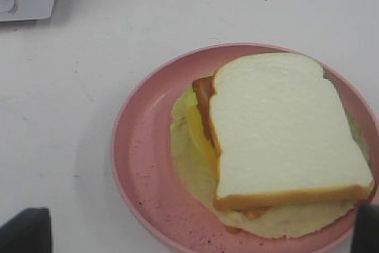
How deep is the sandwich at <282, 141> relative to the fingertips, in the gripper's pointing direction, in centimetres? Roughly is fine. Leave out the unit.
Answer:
23
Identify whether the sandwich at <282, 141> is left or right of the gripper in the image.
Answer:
right
